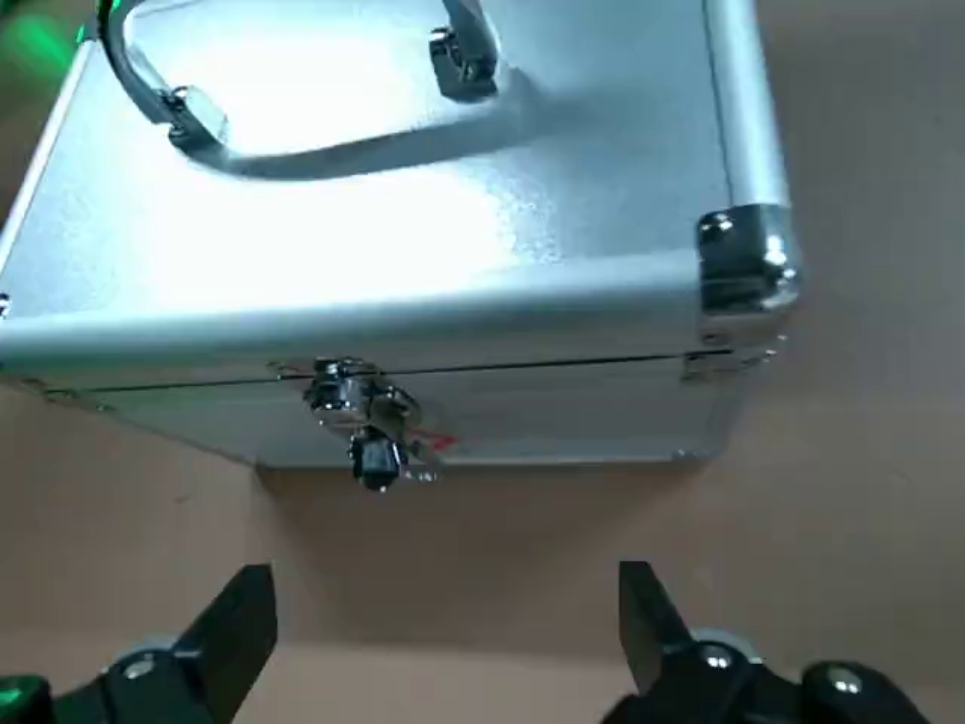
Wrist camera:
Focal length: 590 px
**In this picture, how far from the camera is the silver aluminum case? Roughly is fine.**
The silver aluminum case sits about 5 inches away.

